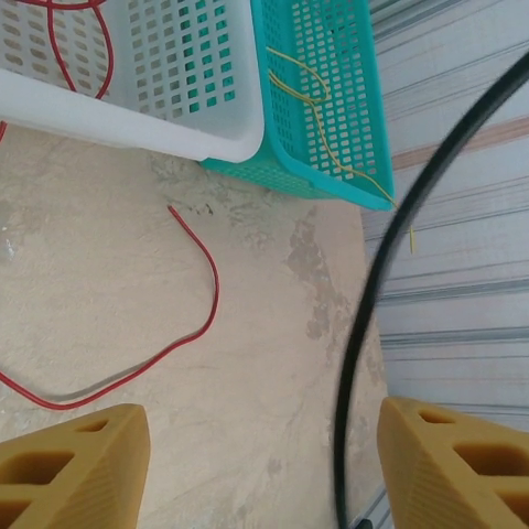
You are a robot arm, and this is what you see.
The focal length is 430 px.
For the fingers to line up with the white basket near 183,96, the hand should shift 5 centimetres to the left.
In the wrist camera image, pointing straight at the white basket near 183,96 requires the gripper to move up.
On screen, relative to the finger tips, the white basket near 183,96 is higher.
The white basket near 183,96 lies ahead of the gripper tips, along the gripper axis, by 26 centimetres.
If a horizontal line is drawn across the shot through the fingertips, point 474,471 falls below it.
